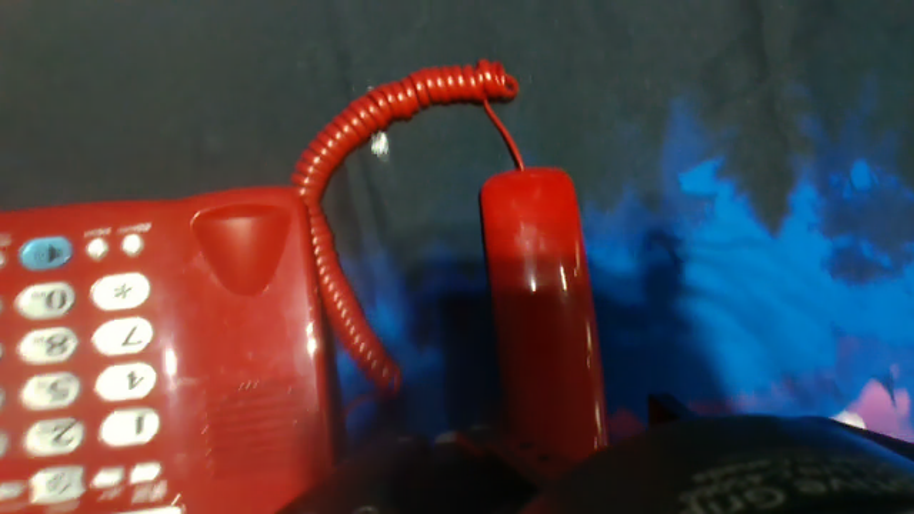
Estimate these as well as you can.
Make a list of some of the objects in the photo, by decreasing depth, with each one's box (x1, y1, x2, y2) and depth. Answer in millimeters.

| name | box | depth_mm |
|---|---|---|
| red coiled cord | [293, 60, 524, 393] | 304 |
| red telephone handset | [293, 61, 608, 475] | 301 |
| red telephone handset | [0, 61, 604, 514] | 274 |

